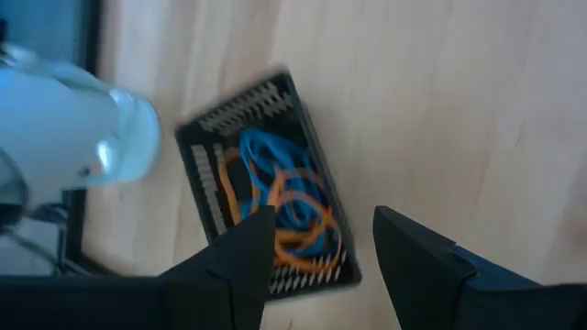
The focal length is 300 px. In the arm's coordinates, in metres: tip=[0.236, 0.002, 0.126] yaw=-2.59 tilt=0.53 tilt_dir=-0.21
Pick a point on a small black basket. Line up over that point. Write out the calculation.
Small black basket: pixel (266, 108)
Where the gripper would land: (377, 193)
Offset right in the image: about -0.082 m
Offset up in the image: about 0.068 m
Image right, in the arm's axes = (cos(yaw), sin(yaw)) = (cos(-2.59), sin(-2.59)) = (-0.852, -0.524)
Image up, in the arm's axes = (-sin(yaw), cos(yaw)) = (0.524, -0.852)
Move = offset right * image right + offset up * image up = -0.082 * (-0.852, -0.524) + 0.068 * (0.524, -0.852) = (0.105, -0.015) m
Goal = tip + move = (0.236, 0.002) + (0.105, -0.015) = (0.341, -0.013) m
Length of the move = sqrt(0.105^2 + (-0.015)^2) = 0.106 m
Lined up before the move (within 0.02 m)? 0.106 >= 0.02, so no
